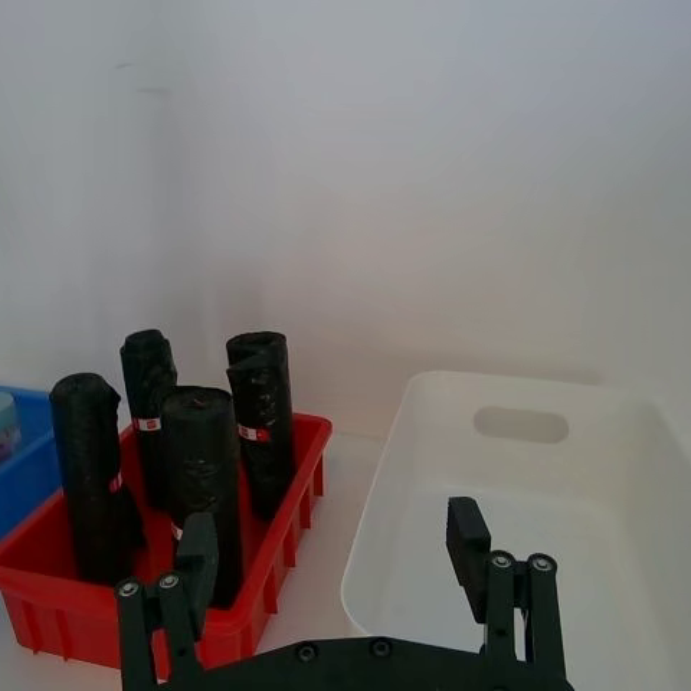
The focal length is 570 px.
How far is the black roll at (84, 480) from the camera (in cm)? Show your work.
Real size ≈ 3.7 cm
Endpoints: (62, 484), (120, 474)
Size in pixels = √((120 - 62)² + (484 - 474)²) = 59 px
Distance = focal length · real size / size in pixels = 570 · 3.7 / 59 = 35.7 cm
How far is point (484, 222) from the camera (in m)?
0.501
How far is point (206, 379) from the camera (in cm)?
65.1
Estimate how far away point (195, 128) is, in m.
0.544
